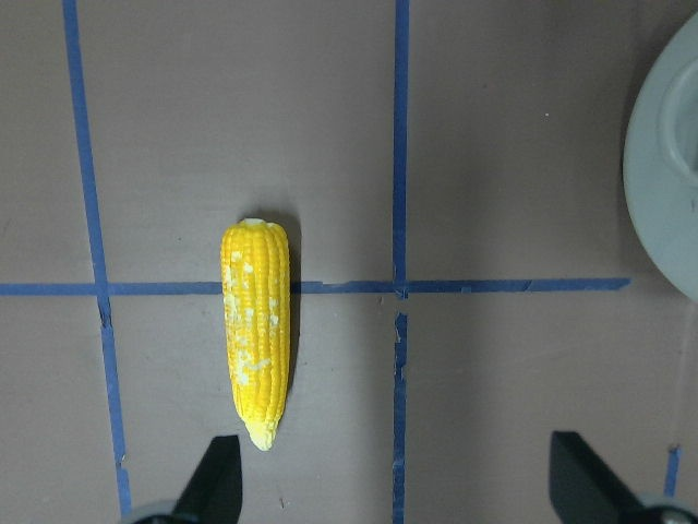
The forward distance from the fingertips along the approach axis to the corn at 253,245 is 6.9 inches.
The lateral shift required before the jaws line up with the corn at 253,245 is 3.0 inches to the left.
